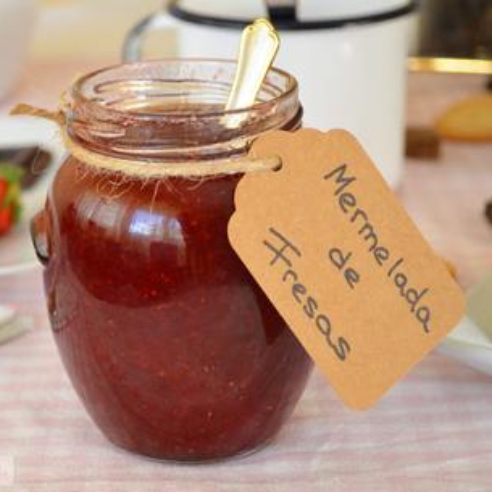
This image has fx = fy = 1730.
What's the camera's distance to the jar rim? Round it.
44 centimetres

How far apart are the metal spoon at pixel (252, 66) and the glass jar at pixel (165, 266) in real space, point to point? Round it.
6 centimetres

Of the cup handle at pixel (142, 33) and the twine tied around jar at pixel (152, 165), which lies nearer to the camera?
the twine tied around jar

How far is the metal spoon at pixel (252, 66) from where the picture was taken? Round it.
47 centimetres

